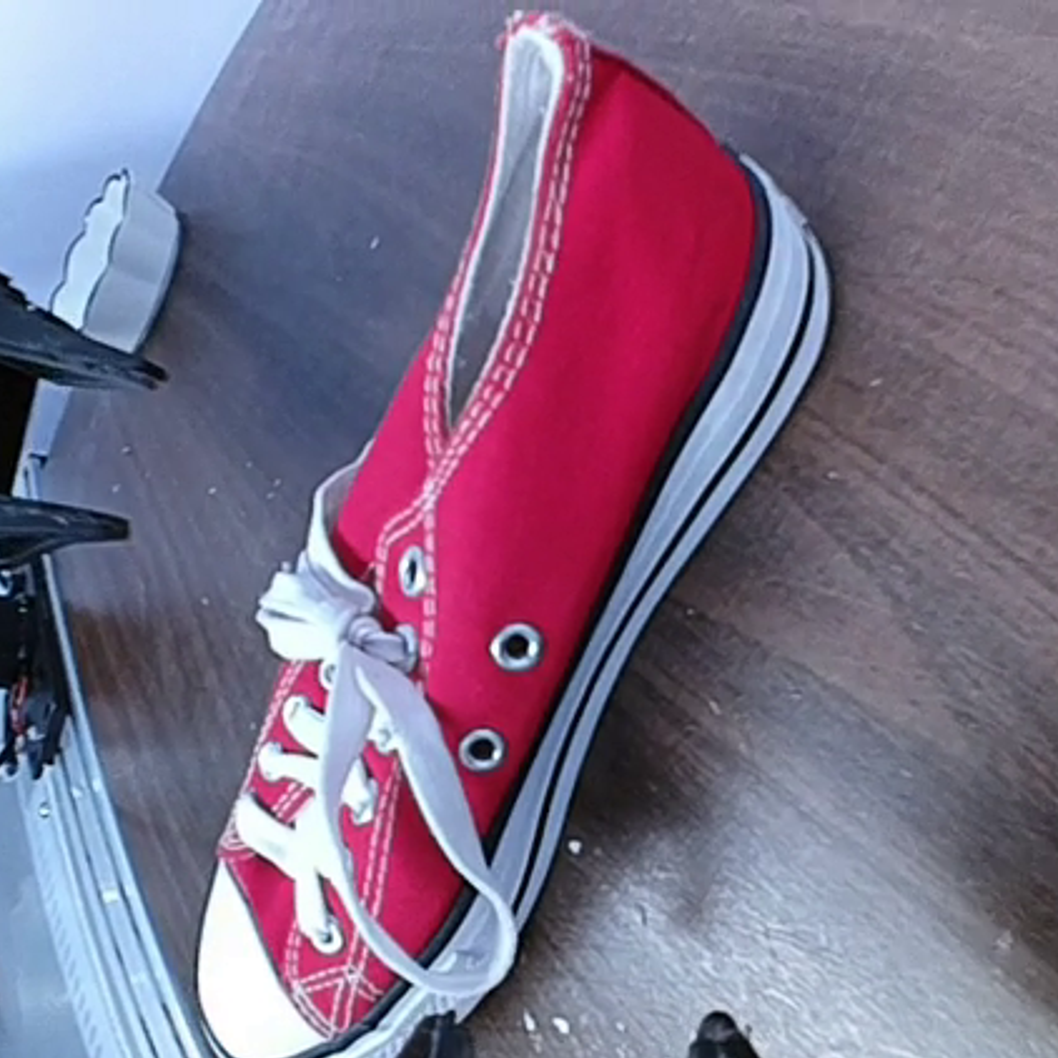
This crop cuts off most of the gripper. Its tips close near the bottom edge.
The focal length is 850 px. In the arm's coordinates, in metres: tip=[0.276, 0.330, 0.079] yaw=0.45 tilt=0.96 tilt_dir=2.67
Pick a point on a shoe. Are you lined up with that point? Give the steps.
Shoe: pixel (625, 344)
Spot straight below the gripper: (813, 973)
Gap right in the image ≈ -0.001 m
Gap up in the image ≈ 0.104 m
Image right, in the arm's axes = (cos(yaw), sin(yaw)) = (cos(0.45), sin(0.45)) = (0.900, 0.435)
Image up, in the arm's axes = (-sin(yaw), cos(yaw)) = (-0.435, 0.900)
Move = gap right * image right + gap up * image up = -0.001 * (0.900, 0.435) + 0.104 * (-0.435, 0.900) = (-0.046, 0.093) m
Target = tip + move = (0.276, 0.330) + (-0.046, 0.093) = (0.230, 0.423) m
Length of the move = sqrt((-0.046)^2 + 0.093^2) = 0.104 m
Lined up (within 0.02 m)? 0.104 >= 0.02, so no
